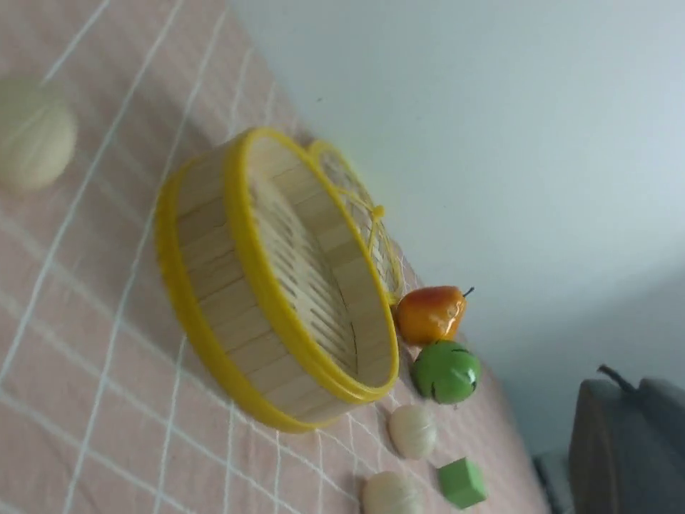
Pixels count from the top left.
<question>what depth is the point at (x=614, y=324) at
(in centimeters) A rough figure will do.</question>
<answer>Depth: 117 cm.</answer>
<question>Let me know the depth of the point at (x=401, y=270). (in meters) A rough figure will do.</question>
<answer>0.95 m.</answer>
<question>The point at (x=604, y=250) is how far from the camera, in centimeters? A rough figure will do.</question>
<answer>Estimated at 105 cm.</answer>
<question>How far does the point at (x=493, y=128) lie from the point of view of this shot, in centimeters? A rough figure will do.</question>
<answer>The depth is 88 cm.</answer>
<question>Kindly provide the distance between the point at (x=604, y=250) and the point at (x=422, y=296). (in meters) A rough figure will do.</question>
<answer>It comes to 0.44 m.</answer>
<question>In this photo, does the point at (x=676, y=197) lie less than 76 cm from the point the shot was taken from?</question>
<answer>no</answer>
